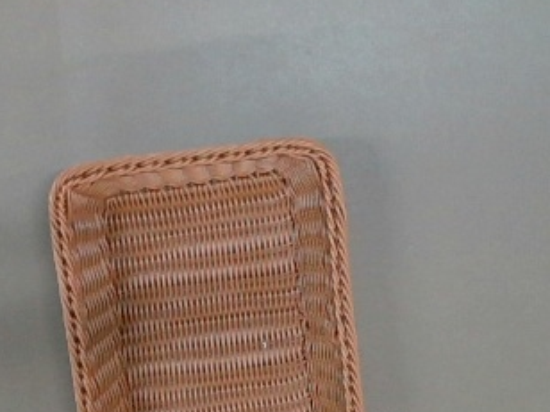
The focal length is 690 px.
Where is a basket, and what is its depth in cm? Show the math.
Pixel: (204, 259)
Opposite edges: (72, 359), (352, 325)
Apparent size = √((352 − 72)² + (359 − 325)²) = 282 px
Real size ≈ 24.1 cm
Depth = focal length × real size ÷ apparent size = 690 × 24.1 ÷ 282 = 59.0 cm
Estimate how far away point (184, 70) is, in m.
0.625
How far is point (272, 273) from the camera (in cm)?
64.0
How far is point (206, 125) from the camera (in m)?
0.630
